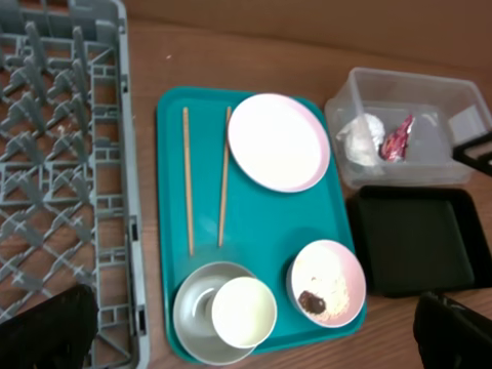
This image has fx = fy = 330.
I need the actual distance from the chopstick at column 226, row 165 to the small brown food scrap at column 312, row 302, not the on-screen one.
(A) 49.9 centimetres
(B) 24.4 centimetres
B
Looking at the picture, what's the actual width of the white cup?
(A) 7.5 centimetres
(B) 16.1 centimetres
A
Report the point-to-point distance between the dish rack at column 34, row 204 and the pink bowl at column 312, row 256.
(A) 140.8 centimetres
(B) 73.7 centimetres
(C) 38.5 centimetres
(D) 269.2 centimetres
C
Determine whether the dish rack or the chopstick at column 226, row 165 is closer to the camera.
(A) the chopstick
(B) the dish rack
B
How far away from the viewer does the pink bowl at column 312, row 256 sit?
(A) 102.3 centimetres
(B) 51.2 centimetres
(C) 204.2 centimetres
B
